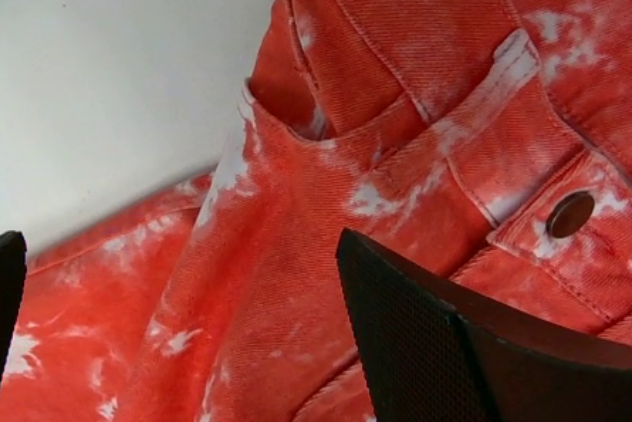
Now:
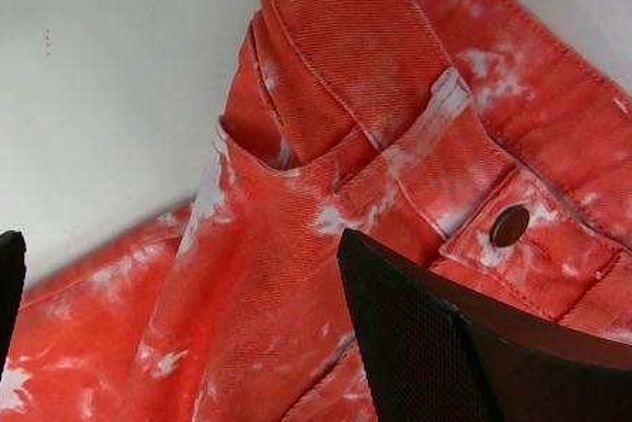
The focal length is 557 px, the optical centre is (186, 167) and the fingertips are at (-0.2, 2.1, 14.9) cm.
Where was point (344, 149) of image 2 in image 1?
[388, 120]
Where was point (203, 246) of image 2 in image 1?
[223, 220]
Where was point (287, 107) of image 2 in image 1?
[325, 68]
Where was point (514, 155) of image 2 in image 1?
[582, 134]
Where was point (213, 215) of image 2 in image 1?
[235, 187]
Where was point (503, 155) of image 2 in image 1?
[570, 134]
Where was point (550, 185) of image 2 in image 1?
[621, 170]
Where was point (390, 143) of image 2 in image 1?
[442, 114]
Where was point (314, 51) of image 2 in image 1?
[360, 5]
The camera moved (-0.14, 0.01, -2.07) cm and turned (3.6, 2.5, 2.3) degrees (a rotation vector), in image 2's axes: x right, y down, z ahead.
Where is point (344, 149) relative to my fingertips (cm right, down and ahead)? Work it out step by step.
Match in image 1: (388, 120)
Lens distortion: small
Corrected for the turn = (388, 120) rotated by (-3.6, -2.5, -2.3) degrees = (359, 148)
Shift in x = 359 - 344 = 15 px
Pixels from centre = 359 - 186 = 173 px
Depth = (focal length * move right - pixels from centre * move ahead) / shift = (557 * (-0.14) - 173 * (-2.07)) / 15 = (-77.98 - (-358.11)) / 15 = 280.13 / 15 = 18.7 cm
Right of the camera = (x - centre x) * depth / focal length = (344 - 186) * 18.7 / 557 = 5.3 cm
Down from the camera = (y - centre y) * depth / focal length = (149 - 167) * 18.7 / 557 = -0.6 cm
Offset = (right, down, depth) - fingertips = (5.3, -0.6, 18.7) - (-0.2, 2.1, 14.9) = (5.5, -2.7, 3.8) cm
Would the fingertips close on that exact spot? no
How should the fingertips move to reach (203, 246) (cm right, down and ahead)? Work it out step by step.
Match in image 1: (223, 220)
Lens distortion: small
Corrected for the turn = (223, 220) rotated by (-3.6, -2.5, -2.3) degrees = (202, 254)
Shift in y = 254 - 246 = 8 px, too small to triangulate
Estimated depth ~ 23.0 cm
Right of the camera = (x - centre x) * depth / focal length = (203 - 186) * 23.0 / 557 = 0.7 cm
Down from the camera = (y - centre y) * depth / focal length = (246 - 167) * 23.0 / 557 = 3.3 cm
Offset = (right, down, depth) - fingertips = (0.7, 3.3, 23.0) - (-0.2, 2.1, 14.9) = (0.9, 1.2, 8.1) cm
Would the fingertips close on that exact spot? no
